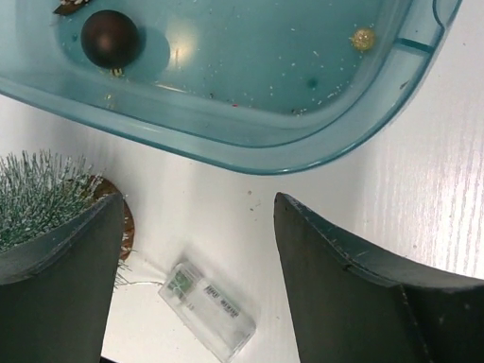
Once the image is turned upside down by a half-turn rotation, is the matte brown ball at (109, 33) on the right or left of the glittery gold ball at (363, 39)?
right
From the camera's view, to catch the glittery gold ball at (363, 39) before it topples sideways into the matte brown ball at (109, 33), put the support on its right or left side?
left
